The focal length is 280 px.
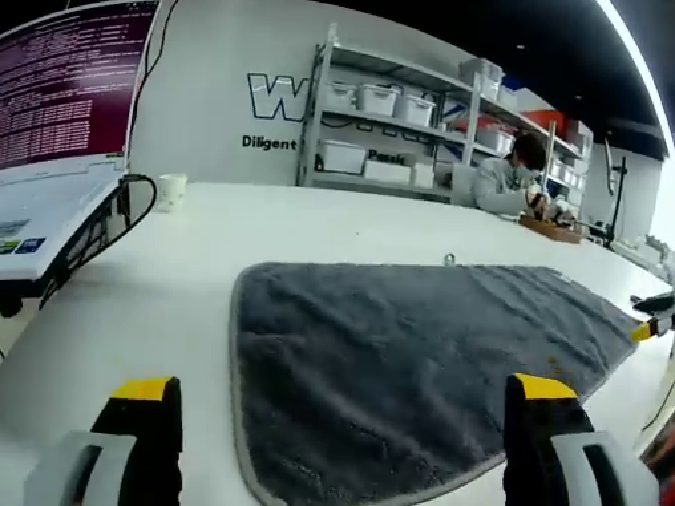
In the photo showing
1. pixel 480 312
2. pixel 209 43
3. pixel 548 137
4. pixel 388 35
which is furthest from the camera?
pixel 548 137

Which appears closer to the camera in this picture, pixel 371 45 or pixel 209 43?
pixel 209 43

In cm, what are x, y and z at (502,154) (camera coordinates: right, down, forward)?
(188.8, -113.4, 268.9)

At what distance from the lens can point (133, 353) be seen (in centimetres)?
18.6

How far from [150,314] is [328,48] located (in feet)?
7.42

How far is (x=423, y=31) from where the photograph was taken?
8.009ft

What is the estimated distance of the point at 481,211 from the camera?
1.33 m

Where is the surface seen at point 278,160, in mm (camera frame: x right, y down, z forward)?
(-575, -904, 2599)

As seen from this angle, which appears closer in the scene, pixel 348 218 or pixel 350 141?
pixel 348 218

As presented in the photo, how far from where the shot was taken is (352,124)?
2667mm

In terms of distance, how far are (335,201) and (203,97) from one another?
2.13 metres

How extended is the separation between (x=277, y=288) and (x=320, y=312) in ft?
0.22

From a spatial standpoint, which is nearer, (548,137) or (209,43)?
(209,43)

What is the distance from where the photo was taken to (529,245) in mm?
808

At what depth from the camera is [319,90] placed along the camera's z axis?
188.8cm

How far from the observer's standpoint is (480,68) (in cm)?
225.8

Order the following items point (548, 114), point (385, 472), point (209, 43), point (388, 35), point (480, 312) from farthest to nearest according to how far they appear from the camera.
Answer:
point (548, 114) → point (388, 35) → point (209, 43) → point (480, 312) → point (385, 472)

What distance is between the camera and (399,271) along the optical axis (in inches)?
16.19

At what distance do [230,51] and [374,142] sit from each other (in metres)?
1.77

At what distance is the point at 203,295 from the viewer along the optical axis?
0.30 m

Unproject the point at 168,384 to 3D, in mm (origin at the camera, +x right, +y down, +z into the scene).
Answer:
(-66, 50, 86)

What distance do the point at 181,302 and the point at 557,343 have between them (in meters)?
0.45

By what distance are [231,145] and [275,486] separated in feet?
8.98
